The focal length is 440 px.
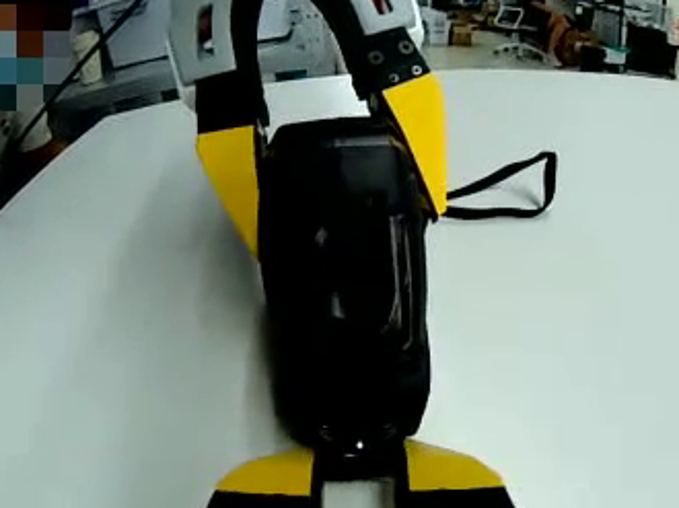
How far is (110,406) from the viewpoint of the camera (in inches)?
5.91

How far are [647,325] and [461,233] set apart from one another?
108mm

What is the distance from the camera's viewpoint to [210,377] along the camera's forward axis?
16.2 centimetres

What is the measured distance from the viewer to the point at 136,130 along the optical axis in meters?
0.450

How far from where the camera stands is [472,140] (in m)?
0.328

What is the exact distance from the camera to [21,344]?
0.589 ft

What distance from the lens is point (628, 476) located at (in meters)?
0.105

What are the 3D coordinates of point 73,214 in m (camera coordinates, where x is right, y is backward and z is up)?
(-0.207, -0.290, 0.028)

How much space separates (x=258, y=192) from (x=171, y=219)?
16.6 centimetres

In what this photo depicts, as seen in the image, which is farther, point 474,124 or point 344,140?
point 474,124

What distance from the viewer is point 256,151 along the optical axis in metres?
0.140

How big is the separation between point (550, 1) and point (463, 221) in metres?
4.783

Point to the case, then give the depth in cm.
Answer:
(348, 278), 10.7 cm

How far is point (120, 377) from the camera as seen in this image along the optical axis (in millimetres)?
163

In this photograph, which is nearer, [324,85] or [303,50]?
[324,85]

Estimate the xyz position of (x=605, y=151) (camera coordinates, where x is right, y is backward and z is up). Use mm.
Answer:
(218, -301, 83)

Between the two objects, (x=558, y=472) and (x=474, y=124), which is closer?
(x=558, y=472)

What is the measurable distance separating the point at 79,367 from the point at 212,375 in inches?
2.70
